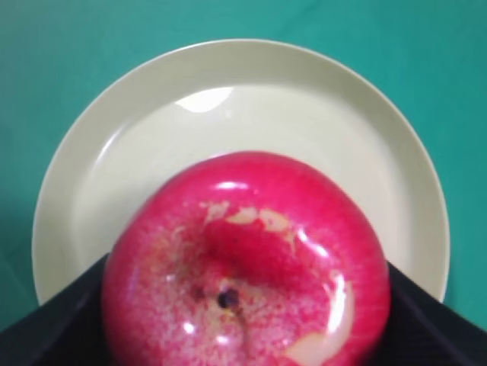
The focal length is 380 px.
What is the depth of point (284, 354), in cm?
7.7
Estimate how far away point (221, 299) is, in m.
0.082
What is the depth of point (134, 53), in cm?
22.6
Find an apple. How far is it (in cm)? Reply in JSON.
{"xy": [249, 263], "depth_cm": 8.3}
